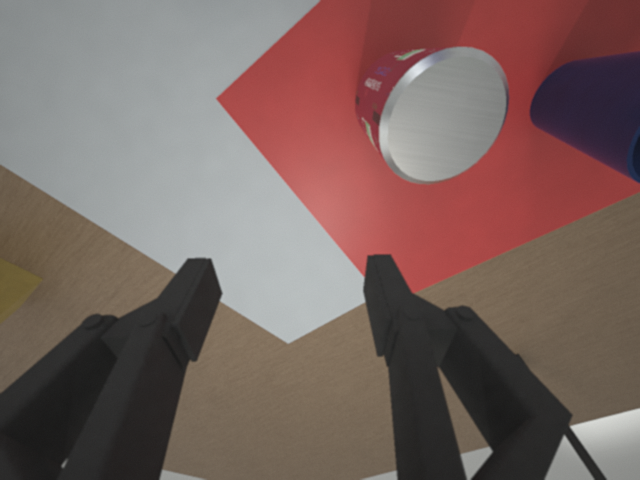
### Please compute the straight-line distance between the cup near [595, 109] and point [335, 401].
A. 716.0 cm
B. 446.7 cm
C. 278.7 cm
D. 173.8 cm
C

### How far back from the lens is point [335, 401]?
A. 2528.4 cm
B. 533.2 cm
C. 1161.1 cm
D. 244.9 cm
D

### depth check: the cup near [595, 109] beyond the can near [433, 110]?
A. Yes
B. No
A

### Need depth of point [298, 369] from the camera.
A. 209.6 cm
B. 381.5 cm
C. 694.2 cm
A

### Looking at this photo, what's the depth of point [111, 190]?
A. 28.2 cm
B. 3.1 cm
C. 13.5 cm
D. 6.5 cm
A

### Of point [30, 141] and point [246, 394], which is a longer way from the camera?
A. point [30, 141]
B. point [246, 394]
B

### Need the camera-distance difference: point [259, 131] minus point [429, 180].
A. 4.2 cm
B. 8.3 cm
C. 32.8 cm
D. 16.5 cm
B

